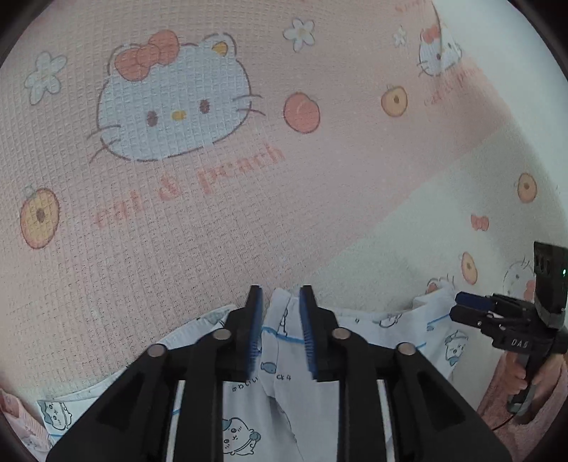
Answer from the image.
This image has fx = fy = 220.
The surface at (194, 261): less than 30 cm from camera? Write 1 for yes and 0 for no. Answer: 1
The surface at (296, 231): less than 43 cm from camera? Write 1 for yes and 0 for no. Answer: 1
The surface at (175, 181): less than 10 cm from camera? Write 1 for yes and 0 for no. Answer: 0
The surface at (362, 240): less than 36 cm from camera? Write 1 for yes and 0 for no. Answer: 1
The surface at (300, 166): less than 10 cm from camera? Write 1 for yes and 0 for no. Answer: 0
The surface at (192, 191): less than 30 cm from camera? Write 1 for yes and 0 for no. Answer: 1
